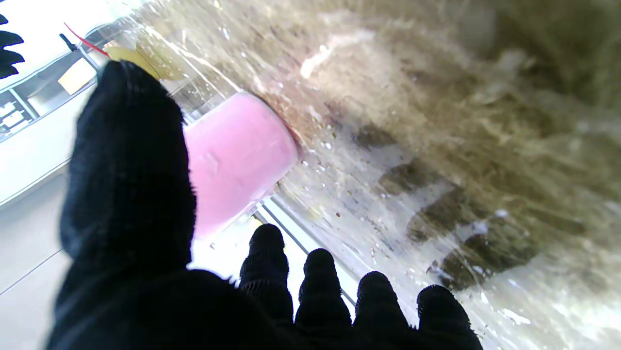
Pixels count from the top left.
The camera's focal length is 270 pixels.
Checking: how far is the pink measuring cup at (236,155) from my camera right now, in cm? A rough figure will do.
15
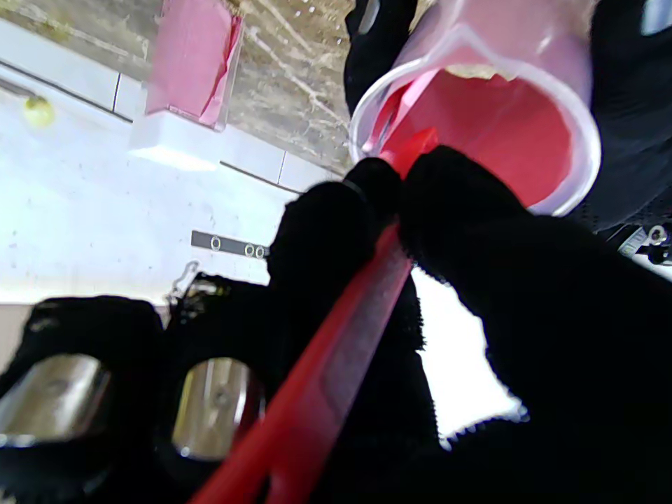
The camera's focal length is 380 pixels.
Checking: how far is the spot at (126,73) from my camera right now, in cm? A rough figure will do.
49
